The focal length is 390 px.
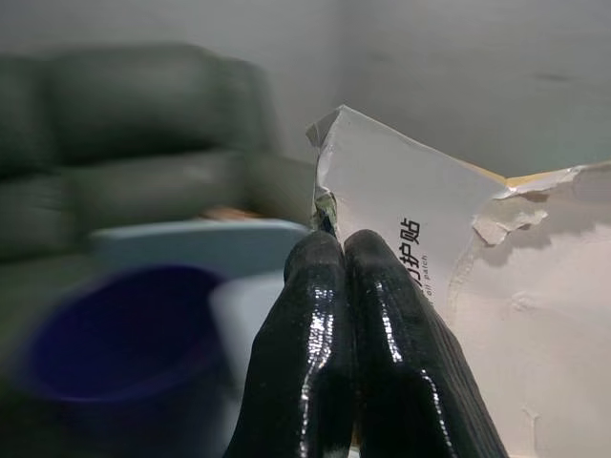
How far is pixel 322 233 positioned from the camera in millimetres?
95

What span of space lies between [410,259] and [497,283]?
39mm

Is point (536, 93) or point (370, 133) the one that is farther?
point (536, 93)

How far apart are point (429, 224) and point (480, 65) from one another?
3.278 feet

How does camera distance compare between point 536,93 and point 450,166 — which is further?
point 536,93

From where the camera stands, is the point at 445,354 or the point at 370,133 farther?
the point at 370,133

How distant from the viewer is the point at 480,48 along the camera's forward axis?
958mm

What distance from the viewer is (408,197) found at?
5.44 inches

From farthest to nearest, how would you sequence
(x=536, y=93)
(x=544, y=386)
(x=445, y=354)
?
1. (x=536, y=93)
2. (x=544, y=386)
3. (x=445, y=354)

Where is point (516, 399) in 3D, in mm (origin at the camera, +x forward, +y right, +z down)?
(115, 63, 53)

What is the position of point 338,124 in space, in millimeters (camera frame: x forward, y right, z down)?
(138, 12, -35)

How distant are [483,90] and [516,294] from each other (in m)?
0.977

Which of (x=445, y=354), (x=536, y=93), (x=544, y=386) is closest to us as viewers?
(x=445, y=354)

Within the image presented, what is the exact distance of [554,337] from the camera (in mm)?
130

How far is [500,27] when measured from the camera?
0.906 m

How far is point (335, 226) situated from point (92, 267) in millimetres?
1048

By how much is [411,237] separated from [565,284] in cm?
6.2

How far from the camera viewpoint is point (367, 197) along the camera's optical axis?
0.130 meters

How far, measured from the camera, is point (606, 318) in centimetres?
13.0

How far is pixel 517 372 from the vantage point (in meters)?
0.122

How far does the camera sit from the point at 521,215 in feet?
0.484

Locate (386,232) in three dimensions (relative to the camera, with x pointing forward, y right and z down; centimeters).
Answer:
(12.8, 2.7, 0.3)

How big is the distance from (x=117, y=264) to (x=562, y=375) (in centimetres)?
91.9
